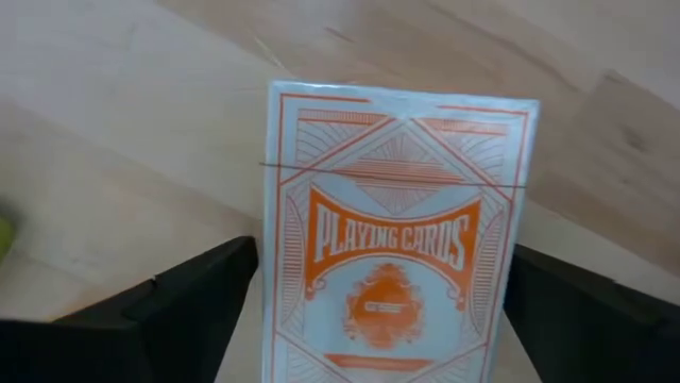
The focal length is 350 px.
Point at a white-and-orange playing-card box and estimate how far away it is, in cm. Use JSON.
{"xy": [397, 165], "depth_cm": 8.1}
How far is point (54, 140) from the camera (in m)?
0.096
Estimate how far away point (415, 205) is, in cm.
8.3
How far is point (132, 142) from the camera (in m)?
0.097
